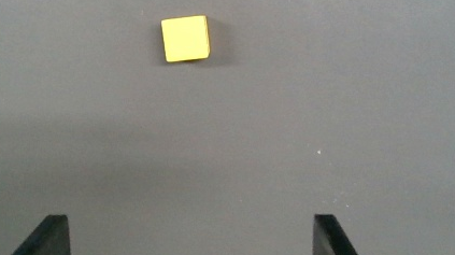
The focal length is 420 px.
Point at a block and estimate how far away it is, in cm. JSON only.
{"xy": [185, 40], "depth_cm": 48.9}
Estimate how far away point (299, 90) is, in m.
0.545
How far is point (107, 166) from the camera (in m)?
0.573
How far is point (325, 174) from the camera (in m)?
0.562
